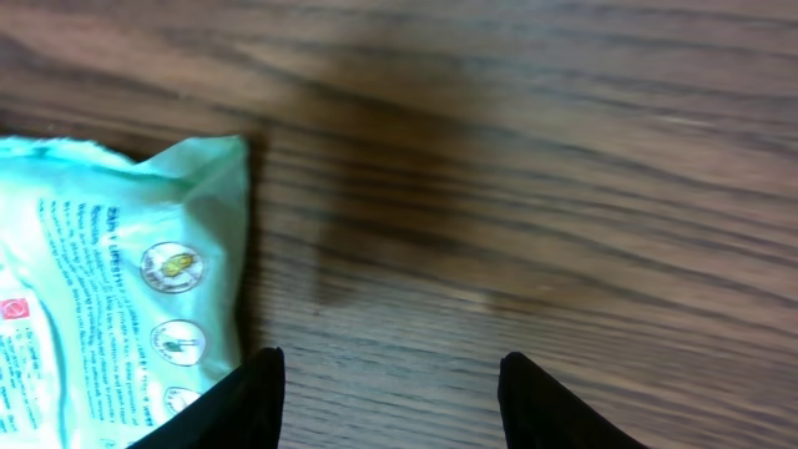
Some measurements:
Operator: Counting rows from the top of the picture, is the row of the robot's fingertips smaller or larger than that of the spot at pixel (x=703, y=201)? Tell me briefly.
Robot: The row number is larger for the robot's fingertips.
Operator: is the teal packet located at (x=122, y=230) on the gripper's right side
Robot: no
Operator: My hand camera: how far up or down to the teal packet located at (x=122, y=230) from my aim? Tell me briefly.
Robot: Go 3.2 centimeters up.
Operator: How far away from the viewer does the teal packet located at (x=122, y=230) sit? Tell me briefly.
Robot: Roughly 9.2 centimeters.
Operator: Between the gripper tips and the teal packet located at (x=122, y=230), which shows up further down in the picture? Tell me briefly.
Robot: The gripper tips are further down in the picture.
